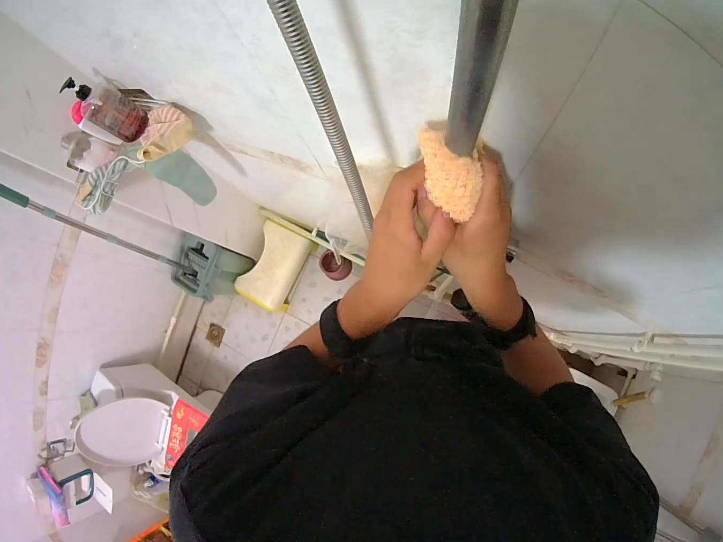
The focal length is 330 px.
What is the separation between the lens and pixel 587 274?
43.7cm

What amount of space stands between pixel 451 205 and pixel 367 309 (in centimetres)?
12.5

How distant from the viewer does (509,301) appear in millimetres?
305

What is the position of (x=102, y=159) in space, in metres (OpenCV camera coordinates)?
(-0.573, -0.256, 0.533)

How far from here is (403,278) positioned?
0.281 metres

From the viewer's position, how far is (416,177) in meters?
0.262

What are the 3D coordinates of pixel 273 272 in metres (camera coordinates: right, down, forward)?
(-0.389, 0.004, 1.432)

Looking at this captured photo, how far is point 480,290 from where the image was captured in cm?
29.6

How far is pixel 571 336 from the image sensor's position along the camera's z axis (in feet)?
3.294

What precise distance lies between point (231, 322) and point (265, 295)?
0.395m

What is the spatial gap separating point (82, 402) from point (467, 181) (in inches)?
63.32

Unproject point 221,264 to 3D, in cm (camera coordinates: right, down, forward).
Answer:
(-59.3, -3.3, 131.4)

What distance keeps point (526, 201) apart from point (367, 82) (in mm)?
225

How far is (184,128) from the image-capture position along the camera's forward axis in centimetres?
49.0

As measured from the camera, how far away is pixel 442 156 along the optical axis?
0.765 feet

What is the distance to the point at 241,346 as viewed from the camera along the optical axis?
1.596 m
